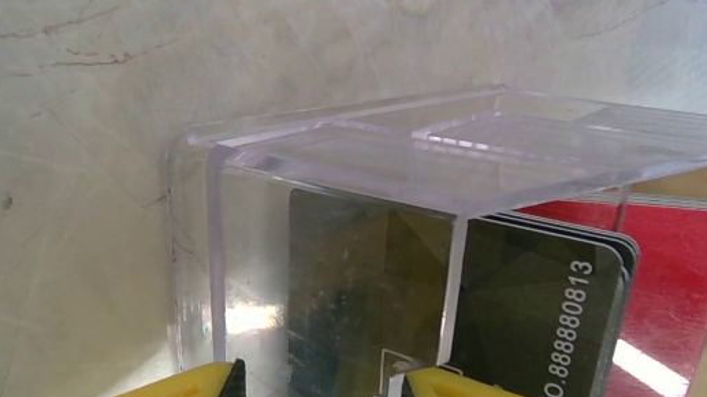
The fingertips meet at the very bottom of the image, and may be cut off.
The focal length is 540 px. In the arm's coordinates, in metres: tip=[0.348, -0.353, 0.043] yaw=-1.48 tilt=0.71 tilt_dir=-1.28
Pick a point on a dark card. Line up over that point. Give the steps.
Dark card: at (339, 310)
Spot straight below the gripper: (243, 335)
Gap right in the picture ≈ 0.012 m
Gap up in the picture ≈ 0.009 m
Picture right, in the arm's axes = (cos(yaw), sin(yaw)) = (cos(-1.48), sin(-1.48)) = (0.091, -0.996)
Picture up, in the arm's axes = (-sin(yaw), cos(yaw)) = (0.996, 0.091)
Move = gap right · picture right + gap up · picture up = 0.012 · (0.091, -0.996) + 0.009 · (0.996, 0.091) = (0.010, -0.011) m
Goal = tip + move = (0.348, -0.353) + (0.010, -0.011) = (0.358, -0.364) m
Distance to move = √(0.010² + (-0.011)²) = 0.015 m
Lined up already (within 0.02 m)? 0.015 < 0.02, so yes
